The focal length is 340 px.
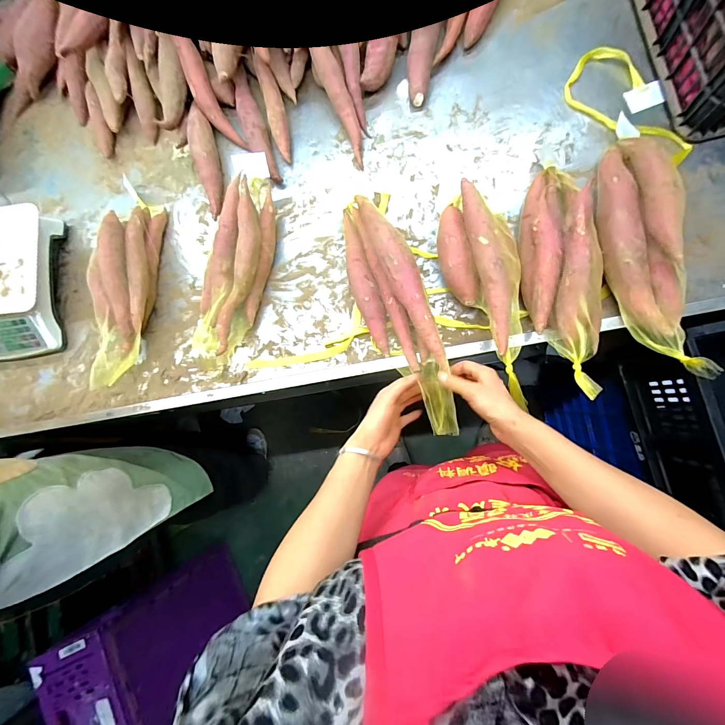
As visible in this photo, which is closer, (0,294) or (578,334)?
(578,334)

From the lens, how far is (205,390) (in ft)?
2.134

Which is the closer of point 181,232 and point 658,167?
point 658,167

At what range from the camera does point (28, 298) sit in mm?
657

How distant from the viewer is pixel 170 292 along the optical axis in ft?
2.283

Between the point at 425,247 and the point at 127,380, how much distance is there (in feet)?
2.050

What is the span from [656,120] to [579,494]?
65.1cm

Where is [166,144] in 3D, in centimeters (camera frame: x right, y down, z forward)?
(-41.8, -46.4, 73.6)

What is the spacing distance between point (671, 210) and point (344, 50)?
0.604 m

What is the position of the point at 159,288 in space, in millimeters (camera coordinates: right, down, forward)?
(-408, -148, 693)

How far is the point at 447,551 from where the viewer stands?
26.6 centimetres

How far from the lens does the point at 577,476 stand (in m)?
0.378

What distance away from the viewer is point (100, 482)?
2.165 feet

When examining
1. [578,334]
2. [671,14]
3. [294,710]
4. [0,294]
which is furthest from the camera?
[0,294]

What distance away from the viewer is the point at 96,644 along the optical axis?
0.872 metres

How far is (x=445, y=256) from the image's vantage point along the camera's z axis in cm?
56.1

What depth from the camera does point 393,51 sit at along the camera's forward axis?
633mm

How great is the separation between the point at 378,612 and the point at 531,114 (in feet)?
2.555

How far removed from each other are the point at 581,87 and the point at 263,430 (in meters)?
1.365

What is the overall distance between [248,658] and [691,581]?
350 millimetres

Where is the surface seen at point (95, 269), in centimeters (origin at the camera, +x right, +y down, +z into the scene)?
(-48.2, -16.9, 62.3)

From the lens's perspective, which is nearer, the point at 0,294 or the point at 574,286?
the point at 574,286

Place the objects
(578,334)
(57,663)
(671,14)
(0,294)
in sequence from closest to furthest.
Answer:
(578,334), (671,14), (0,294), (57,663)
